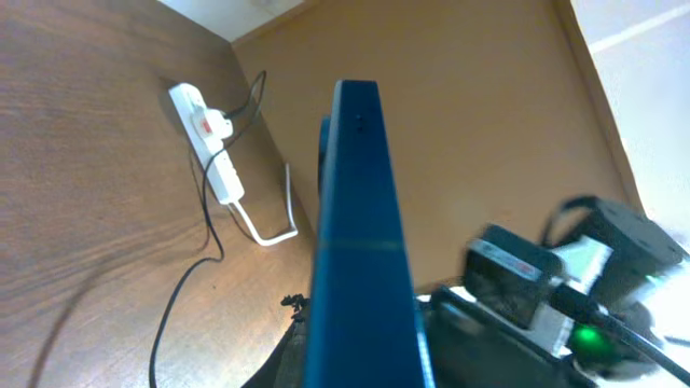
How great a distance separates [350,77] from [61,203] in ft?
2.353

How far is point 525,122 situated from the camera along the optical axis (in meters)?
0.853

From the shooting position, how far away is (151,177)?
450 millimetres

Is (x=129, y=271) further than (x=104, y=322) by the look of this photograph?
Yes

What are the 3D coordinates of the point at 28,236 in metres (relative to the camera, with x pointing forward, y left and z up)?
(0.285, 0.261, -0.035)

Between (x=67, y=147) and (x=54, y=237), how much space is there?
101 millimetres

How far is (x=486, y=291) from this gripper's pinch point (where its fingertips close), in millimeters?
128

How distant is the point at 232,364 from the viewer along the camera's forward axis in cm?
45.6

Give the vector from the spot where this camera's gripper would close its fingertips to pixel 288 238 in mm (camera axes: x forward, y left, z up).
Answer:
(708, 131, -67)

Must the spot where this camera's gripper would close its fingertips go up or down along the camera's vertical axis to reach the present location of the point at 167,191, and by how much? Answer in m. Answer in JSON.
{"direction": "up", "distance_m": 0.038}

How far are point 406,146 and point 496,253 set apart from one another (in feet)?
2.449

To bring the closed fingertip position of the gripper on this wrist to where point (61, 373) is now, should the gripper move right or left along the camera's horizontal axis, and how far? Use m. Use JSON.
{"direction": "left", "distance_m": 0.220}

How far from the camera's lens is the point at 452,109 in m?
0.873

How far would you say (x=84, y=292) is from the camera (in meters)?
0.310

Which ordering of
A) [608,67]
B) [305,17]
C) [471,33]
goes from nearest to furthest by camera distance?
[471,33], [305,17], [608,67]

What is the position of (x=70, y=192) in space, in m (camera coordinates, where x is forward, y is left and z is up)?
(0.335, 0.266, 0.002)

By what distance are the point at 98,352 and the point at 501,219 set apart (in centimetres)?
85.4

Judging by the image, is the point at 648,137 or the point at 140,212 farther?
the point at 648,137

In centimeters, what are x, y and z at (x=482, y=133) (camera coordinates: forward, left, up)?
(87.0, -34.0, 15.3)

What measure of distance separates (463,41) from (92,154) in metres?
0.803

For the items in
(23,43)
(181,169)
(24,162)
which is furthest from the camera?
(181,169)

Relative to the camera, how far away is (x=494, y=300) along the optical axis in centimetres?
19.4

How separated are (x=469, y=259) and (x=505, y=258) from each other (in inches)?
0.73

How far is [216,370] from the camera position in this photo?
0.425 m

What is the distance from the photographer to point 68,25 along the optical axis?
0.416 m

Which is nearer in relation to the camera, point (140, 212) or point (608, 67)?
point (140, 212)

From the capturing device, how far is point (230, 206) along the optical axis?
2.004ft
